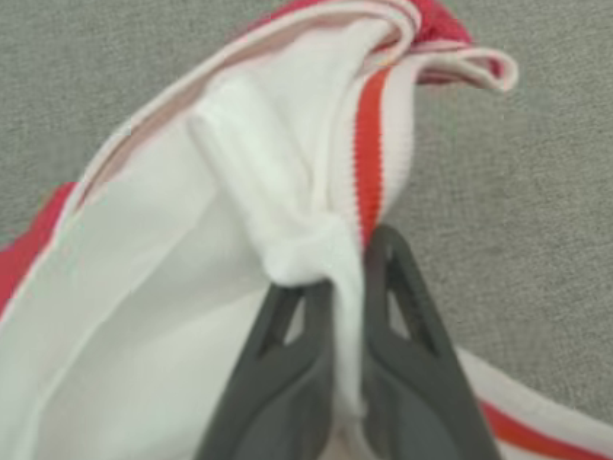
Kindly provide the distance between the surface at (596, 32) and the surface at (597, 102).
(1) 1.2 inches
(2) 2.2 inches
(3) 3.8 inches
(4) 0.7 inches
1
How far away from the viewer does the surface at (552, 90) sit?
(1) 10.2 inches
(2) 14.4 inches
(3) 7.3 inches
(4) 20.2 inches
1
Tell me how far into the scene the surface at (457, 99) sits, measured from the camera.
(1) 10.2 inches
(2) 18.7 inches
1
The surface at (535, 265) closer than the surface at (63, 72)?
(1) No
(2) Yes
2
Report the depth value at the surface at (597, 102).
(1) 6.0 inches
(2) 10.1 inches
2
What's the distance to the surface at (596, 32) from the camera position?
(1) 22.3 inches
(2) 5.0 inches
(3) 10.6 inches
3
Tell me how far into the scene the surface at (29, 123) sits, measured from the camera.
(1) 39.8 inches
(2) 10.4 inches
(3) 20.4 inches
2
